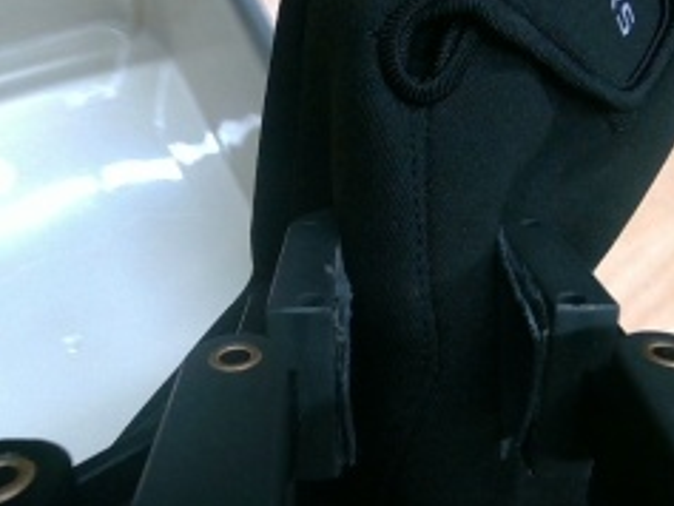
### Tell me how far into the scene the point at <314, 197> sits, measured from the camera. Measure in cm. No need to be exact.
11 centimetres

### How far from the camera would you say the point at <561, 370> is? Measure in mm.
79 millimetres

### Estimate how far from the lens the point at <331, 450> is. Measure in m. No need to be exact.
0.08 metres

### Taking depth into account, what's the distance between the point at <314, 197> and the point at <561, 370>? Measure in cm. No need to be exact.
5 centimetres

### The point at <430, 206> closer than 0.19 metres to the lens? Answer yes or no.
yes

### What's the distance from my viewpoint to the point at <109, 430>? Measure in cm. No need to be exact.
23 centimetres

